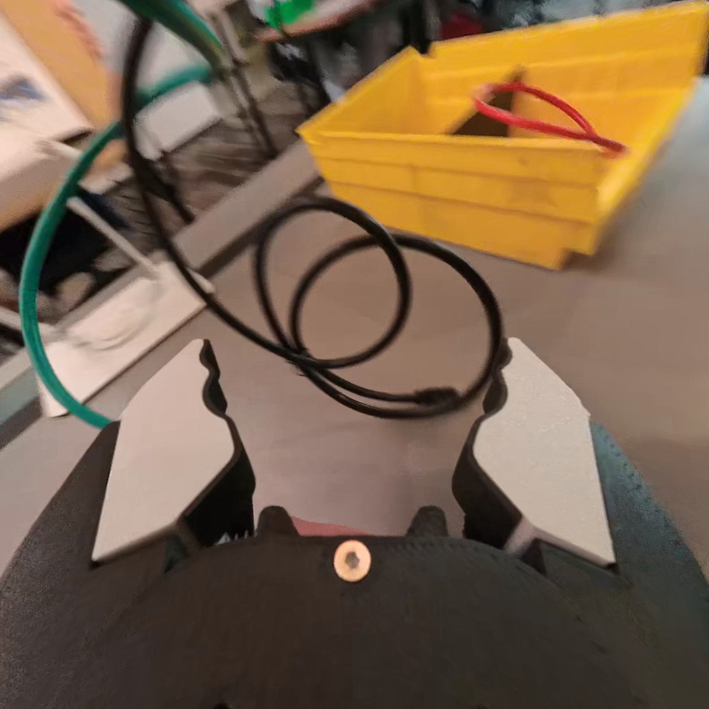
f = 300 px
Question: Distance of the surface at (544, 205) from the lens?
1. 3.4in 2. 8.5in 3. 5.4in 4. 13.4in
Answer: 2

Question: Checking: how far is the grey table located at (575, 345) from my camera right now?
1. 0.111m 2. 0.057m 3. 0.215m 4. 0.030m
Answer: 3

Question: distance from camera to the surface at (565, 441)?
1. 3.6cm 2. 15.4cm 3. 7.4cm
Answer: 3

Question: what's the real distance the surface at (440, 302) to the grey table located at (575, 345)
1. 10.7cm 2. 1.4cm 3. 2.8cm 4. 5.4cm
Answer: 1

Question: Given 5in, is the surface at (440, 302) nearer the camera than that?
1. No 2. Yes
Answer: 1

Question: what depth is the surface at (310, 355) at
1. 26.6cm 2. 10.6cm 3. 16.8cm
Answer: 3

